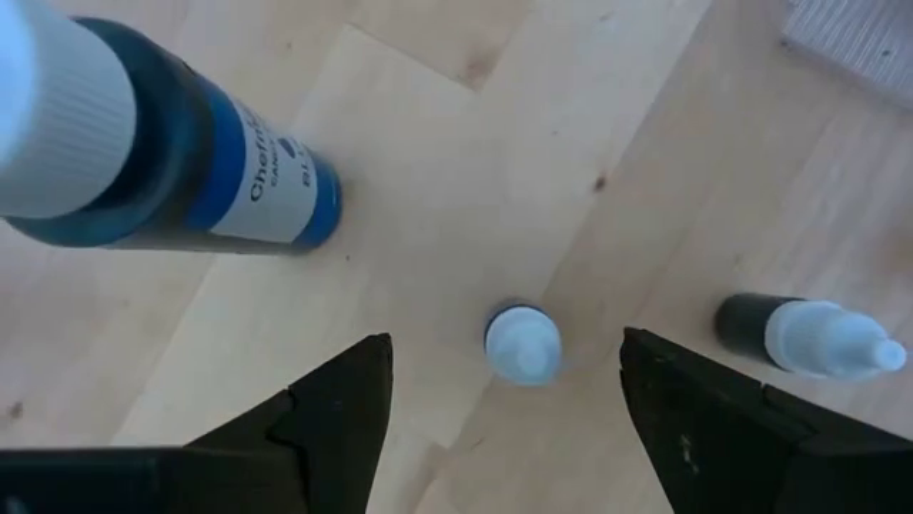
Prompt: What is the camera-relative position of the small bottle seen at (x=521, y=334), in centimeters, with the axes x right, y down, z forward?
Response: 1.6, 1.8, 11.8

